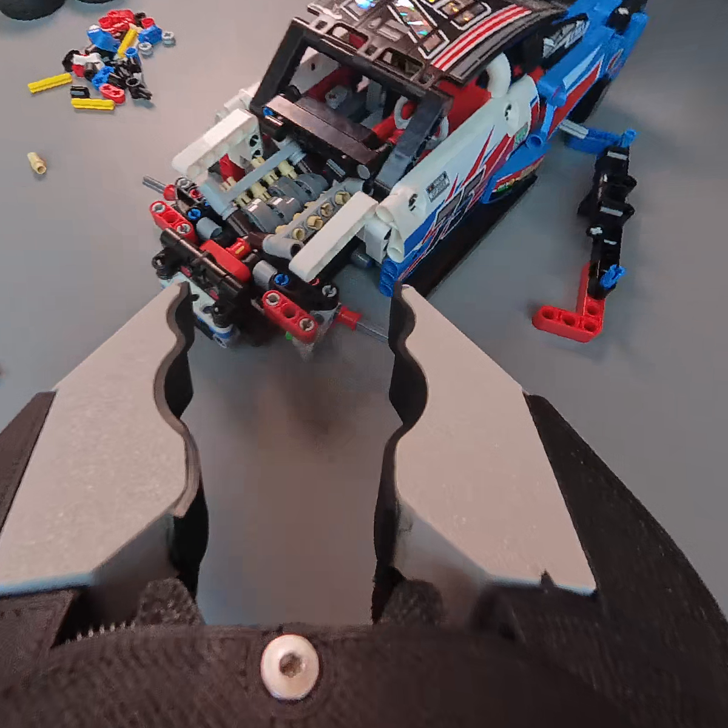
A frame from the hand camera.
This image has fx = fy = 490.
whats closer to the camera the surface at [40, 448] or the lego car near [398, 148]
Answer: The surface at [40, 448]
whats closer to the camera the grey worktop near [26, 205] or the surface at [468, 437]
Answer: The surface at [468, 437]
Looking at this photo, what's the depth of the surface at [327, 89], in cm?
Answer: 19.6 centimetres
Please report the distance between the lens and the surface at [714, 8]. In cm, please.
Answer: 32.4 centimetres
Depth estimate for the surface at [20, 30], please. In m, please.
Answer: 0.263 metres
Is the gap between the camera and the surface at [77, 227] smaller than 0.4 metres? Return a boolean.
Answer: True
